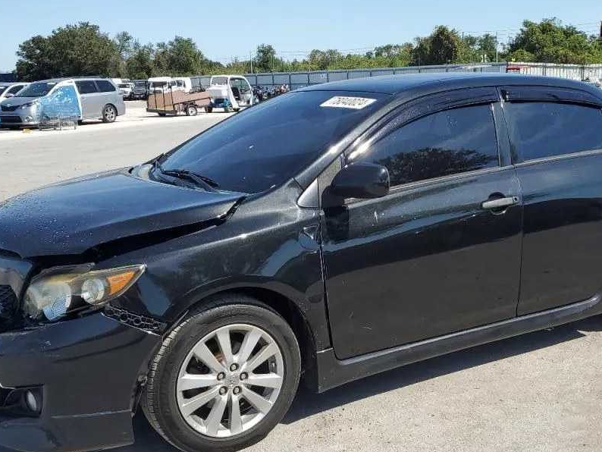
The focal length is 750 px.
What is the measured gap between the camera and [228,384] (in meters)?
3.43

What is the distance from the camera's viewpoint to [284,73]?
227 feet

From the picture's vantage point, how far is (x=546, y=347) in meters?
4.73

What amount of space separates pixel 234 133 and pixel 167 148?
44.1 ft

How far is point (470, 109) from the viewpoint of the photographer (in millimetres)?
4235

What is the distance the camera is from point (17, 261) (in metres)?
3.38

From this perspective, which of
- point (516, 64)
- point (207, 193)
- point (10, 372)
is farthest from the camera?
point (516, 64)

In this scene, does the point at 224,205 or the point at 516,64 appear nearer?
the point at 224,205

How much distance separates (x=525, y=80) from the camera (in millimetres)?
4536

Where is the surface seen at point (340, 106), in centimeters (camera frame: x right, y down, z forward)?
(22, -67, 427)

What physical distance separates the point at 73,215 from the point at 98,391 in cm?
89

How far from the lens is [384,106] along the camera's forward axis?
13.2 ft

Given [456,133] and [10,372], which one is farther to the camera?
[456,133]

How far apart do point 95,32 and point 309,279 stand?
75483 mm

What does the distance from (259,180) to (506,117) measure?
59.6 inches

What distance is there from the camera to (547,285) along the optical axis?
4.36 meters

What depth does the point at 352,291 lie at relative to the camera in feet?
12.1

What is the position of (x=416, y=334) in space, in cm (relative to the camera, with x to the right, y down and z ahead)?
(62, 58, 395)

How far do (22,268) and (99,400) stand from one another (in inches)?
26.4

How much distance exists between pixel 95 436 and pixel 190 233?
965 mm

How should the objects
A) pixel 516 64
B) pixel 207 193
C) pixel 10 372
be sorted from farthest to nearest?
pixel 516 64 > pixel 207 193 > pixel 10 372

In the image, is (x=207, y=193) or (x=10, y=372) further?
(x=207, y=193)

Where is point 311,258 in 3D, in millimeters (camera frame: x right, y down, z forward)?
(54, 158, 3584)
